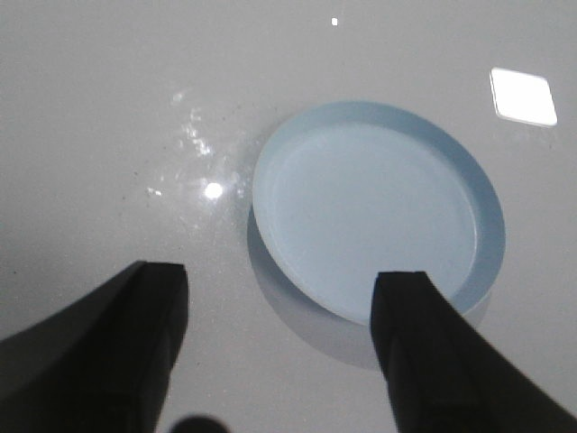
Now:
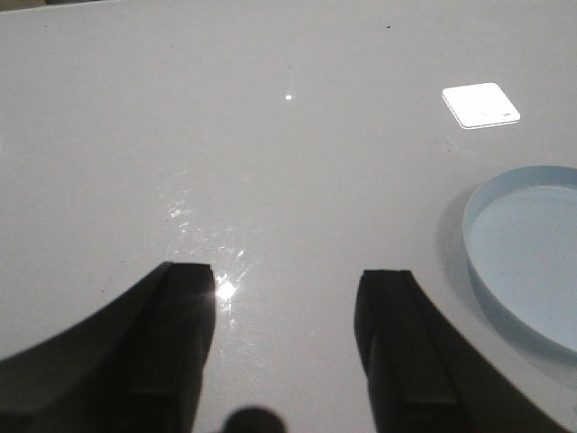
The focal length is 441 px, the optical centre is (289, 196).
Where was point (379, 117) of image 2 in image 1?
[484, 79]
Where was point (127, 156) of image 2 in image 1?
[196, 25]
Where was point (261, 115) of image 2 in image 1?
[356, 29]
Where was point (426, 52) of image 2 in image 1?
[554, 23]
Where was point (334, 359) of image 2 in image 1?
hidden
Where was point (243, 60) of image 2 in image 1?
out of view
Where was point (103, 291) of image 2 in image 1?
[139, 172]
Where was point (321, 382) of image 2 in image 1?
[352, 350]
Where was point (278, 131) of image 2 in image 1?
[370, 55]
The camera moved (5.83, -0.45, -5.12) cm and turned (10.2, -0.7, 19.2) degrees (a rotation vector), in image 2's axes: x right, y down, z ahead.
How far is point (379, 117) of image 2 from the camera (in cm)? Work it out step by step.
Same point in image 1: (484, 79)
Lens distortion: small
With the camera's turn undone = (484, 79) rotated by (-10.2, 0.7, -19.2) degrees = (447, 103)
Shift in x = 447 − 379 = 68 px
Pixels from centre = 447 − 289 = 158 px
Depth = (focal length × move right − pixels from centre × move ahead) ÷ shift = (441 × 5.83 − 158 × (-5.12)) ÷ 68 = (2571.03 − (-808.96)) ÷ 68 = 3379.99 ÷ 68 = 49.7 cm
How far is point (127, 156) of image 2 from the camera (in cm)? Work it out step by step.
Same point in image 1: (196, 25)
Lens distortion: small
With the camera's turn undone = (196, 25) rotated by (-10.2, 0.7, -19.2) degrees = (169, 146)
Shift in x = 169 − 127 = 42 px
Pixels from centre = 169 − 289 = -120 px
Depth = (focal length × move right − pixels from centre × move ahead) ÷ shift = (441 × 5.83 − (-120) × (-5.12)) ÷ 42 = (2571.03 − 614.4) ÷ 42 = 1956.63 ÷ 42 = 46.6 cm
